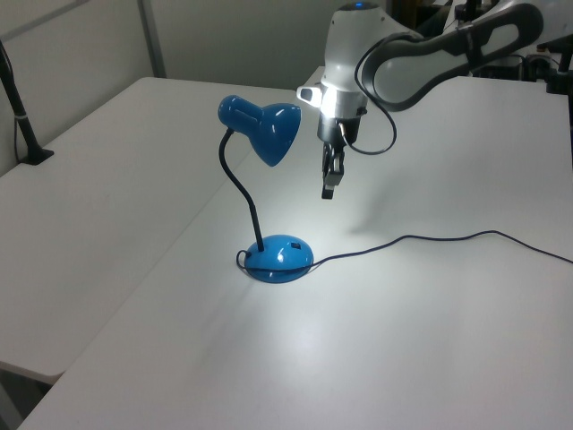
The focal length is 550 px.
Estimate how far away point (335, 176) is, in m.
1.00
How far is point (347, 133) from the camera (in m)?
0.97
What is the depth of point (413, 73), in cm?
79.5
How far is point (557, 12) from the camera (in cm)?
76.3
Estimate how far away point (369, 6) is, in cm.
87.5
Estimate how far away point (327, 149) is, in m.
1.03
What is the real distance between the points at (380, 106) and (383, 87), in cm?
4.0
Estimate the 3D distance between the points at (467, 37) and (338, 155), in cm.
30.6
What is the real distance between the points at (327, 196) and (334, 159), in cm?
9.7
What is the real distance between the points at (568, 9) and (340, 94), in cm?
35.2
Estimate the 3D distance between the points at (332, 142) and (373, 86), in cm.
17.6
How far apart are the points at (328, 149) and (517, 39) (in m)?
0.38
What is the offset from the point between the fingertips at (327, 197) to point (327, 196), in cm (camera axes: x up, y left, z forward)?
0.1, 0.1, -1.7
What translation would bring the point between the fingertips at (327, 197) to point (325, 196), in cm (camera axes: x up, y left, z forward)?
0.1, 0.5, -1.7
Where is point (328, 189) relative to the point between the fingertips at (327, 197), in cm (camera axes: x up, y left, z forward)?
1.5, 0.0, -2.5
